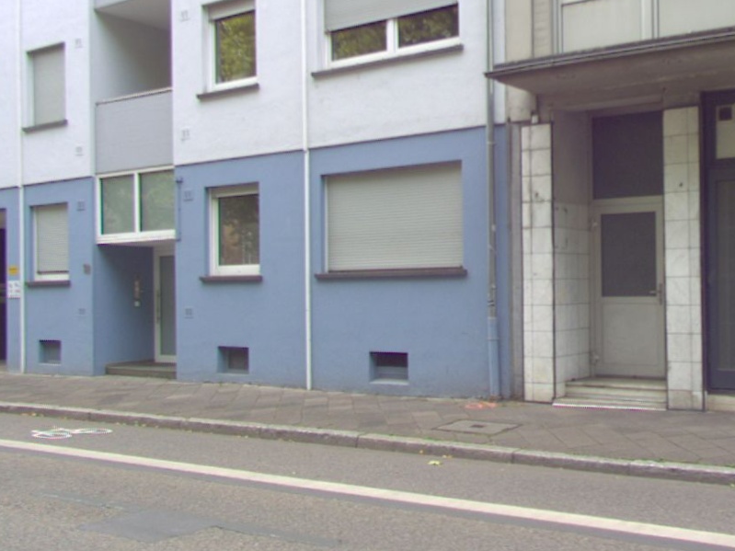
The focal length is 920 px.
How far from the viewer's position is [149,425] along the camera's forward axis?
11.8m

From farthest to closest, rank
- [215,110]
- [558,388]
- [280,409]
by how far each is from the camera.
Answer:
[215,110], [280,409], [558,388]

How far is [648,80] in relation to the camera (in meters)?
9.82

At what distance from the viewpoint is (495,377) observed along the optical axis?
11.0 m

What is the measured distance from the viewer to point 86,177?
1690 cm

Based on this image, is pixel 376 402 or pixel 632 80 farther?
pixel 376 402

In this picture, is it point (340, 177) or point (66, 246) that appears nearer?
point (340, 177)

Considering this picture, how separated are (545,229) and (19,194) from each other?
446 inches

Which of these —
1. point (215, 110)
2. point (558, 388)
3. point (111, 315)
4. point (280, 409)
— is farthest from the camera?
point (111, 315)

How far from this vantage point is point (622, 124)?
11055 mm

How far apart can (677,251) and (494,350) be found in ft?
8.51

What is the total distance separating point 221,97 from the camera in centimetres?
1449

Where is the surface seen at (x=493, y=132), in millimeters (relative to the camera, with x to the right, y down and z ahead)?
(1543, -1694, 11070)

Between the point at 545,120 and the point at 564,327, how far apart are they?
2.42 meters

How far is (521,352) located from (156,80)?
32.7ft

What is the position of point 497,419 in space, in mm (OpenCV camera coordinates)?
(1432, 1547, 10008)

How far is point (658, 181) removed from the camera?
35.0 feet

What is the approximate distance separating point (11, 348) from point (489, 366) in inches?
427

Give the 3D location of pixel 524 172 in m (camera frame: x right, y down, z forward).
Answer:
(1.88, -1.20, 10.84)

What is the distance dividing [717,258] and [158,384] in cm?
966

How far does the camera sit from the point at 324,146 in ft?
42.9

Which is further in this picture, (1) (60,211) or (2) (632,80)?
(1) (60,211)

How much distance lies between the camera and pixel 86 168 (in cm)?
1687
